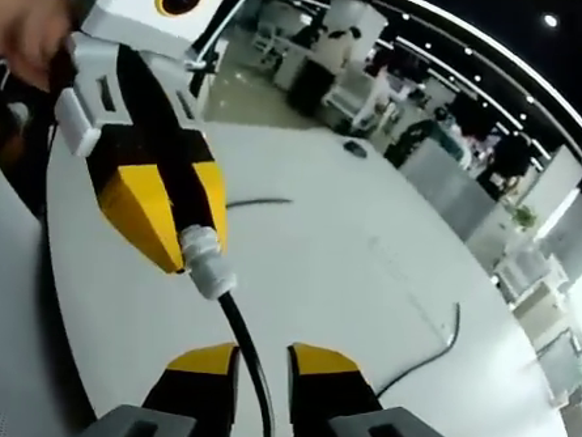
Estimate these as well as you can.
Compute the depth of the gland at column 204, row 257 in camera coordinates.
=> ~11.2 centimetres
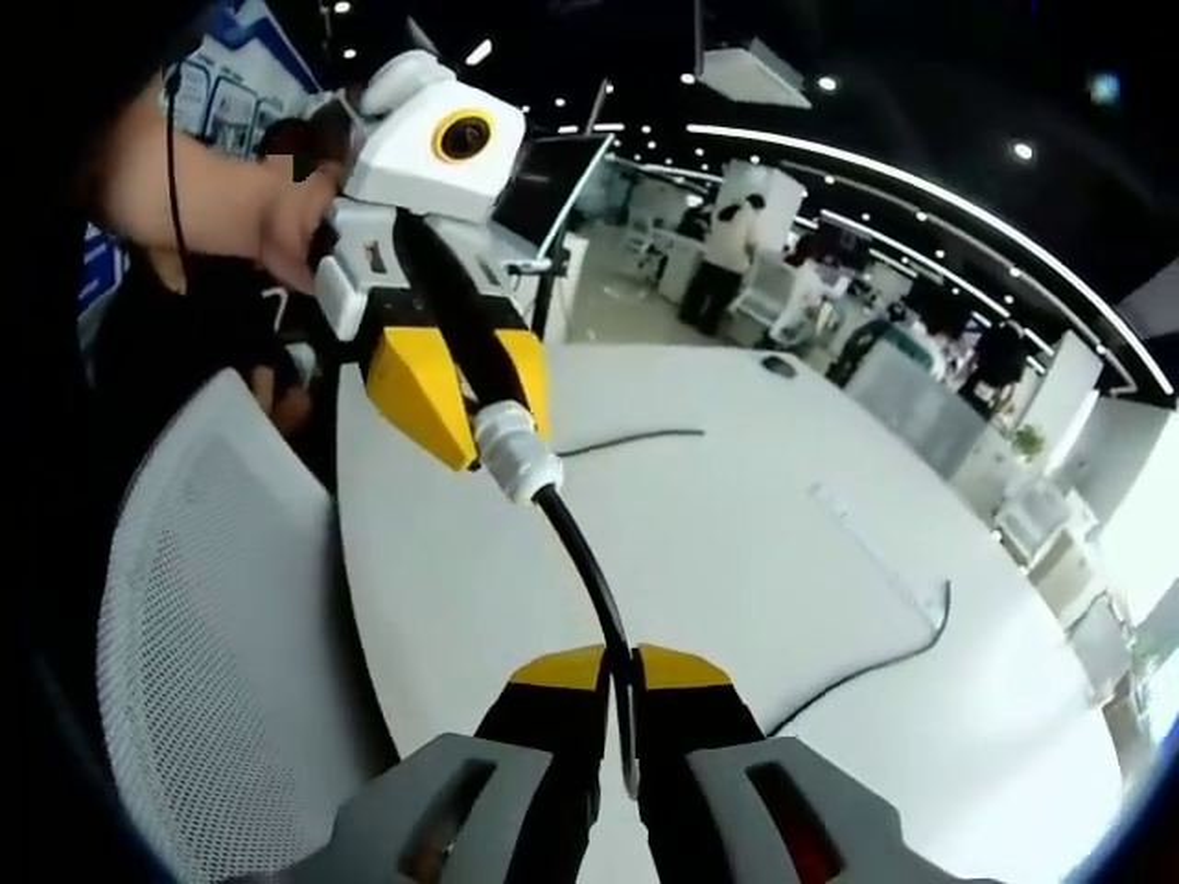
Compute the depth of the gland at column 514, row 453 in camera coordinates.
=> ~10.7 centimetres
